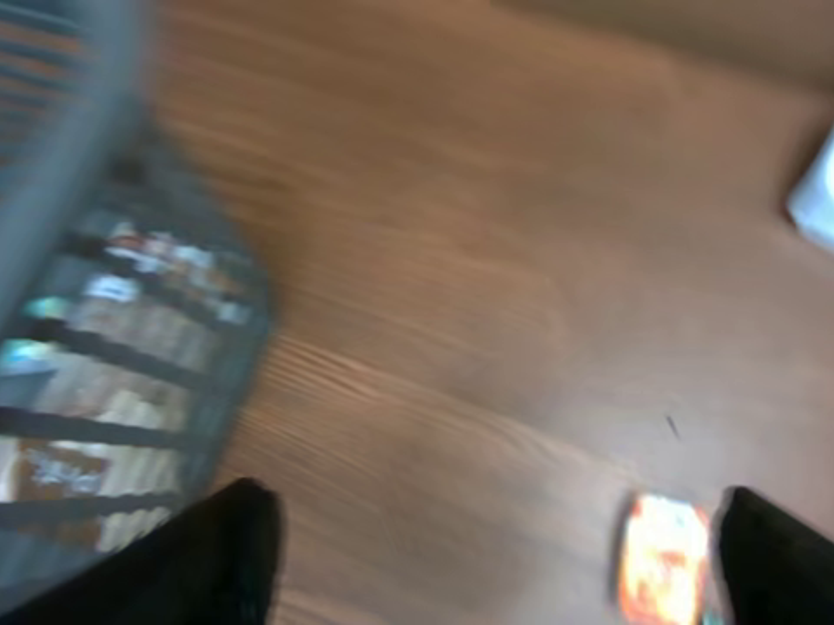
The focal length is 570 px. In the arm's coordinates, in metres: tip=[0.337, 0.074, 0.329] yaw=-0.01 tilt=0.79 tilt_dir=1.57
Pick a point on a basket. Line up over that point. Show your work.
Basket: at (47, 146)
Where the gripper would land: (494, 509)
Gap right in the picture ~ -0.147 m
Gap up in the picture ~ 0.112 m
Picture right, in the arm's axes = (cos(yaw), sin(yaw)) = (cos(-0.01), sin(-0.01)) = (1.000, -0.010)
Picture up, in the arm's axes = (-sin(yaw), cos(yaw)) = (0.010, 1.000)
Move = gap right * picture right + gap up * picture up = -0.147 * (1.000, -0.010) + 0.112 * (0.010, 1.000) = (-0.146, 0.113) m
Target = tip + move = (0.337, 0.074) + (-0.146, 0.113) = (0.191, 0.187) m
Distance to move = sqrt((-0.146)**2 + 0.113**2) = 0.185 m
Lined up already (within 0.02 m)? 0.185 >= 0.02, so no
